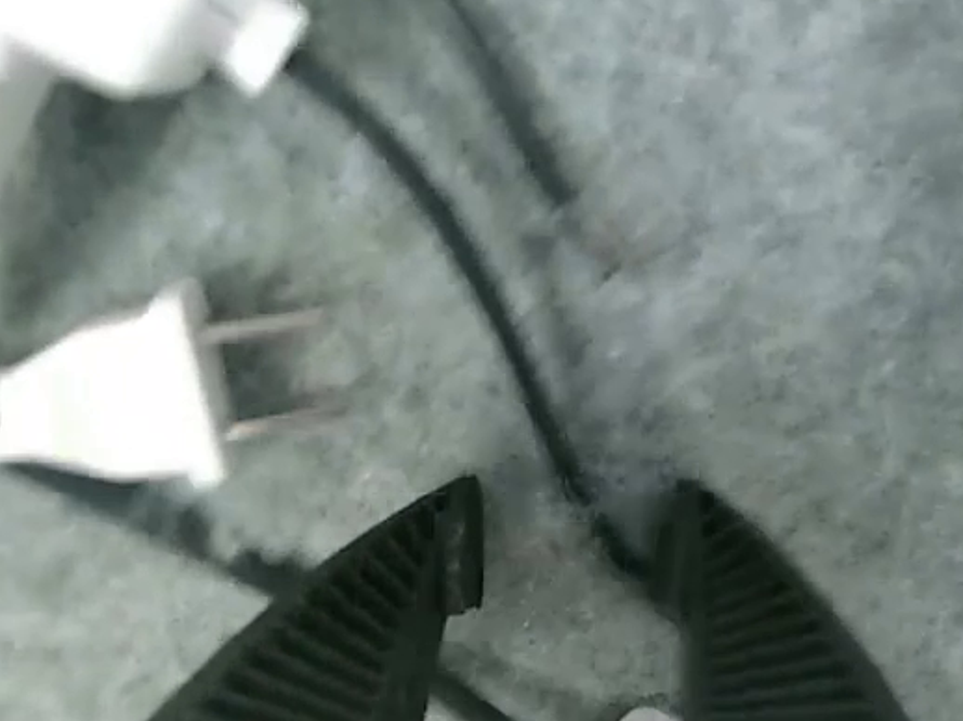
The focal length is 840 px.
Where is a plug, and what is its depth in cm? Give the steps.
Pixel: (110, 402)
Opposite edges: (120, 481), (132, 311)
Apparent size = √((132 - 120)² + (481 - 311)²) = 170 px
True size ≈ 2.1 cm
Depth = focal length × true size / apparent size = 840 × 2.1 / 170 = 10.4 cm
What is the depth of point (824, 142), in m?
0.111
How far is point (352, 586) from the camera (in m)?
0.100
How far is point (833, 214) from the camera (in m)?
0.114
